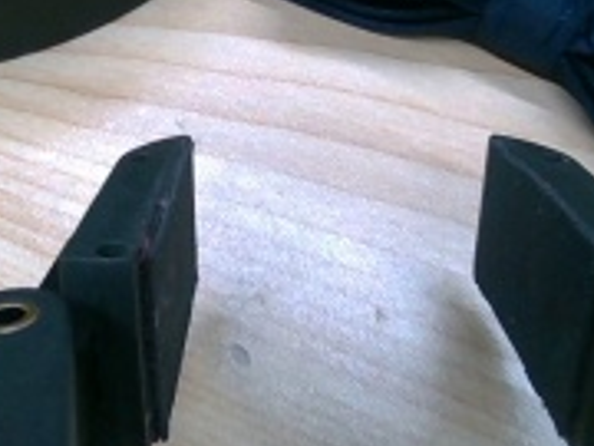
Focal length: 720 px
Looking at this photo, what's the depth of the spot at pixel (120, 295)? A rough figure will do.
68 millimetres
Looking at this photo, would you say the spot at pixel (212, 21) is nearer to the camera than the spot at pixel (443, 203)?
no
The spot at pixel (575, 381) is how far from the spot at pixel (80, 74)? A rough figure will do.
107 millimetres
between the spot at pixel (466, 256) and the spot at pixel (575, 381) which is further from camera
the spot at pixel (466, 256)
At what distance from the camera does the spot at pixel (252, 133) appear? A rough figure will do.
132 millimetres
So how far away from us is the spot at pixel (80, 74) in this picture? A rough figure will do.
140 millimetres
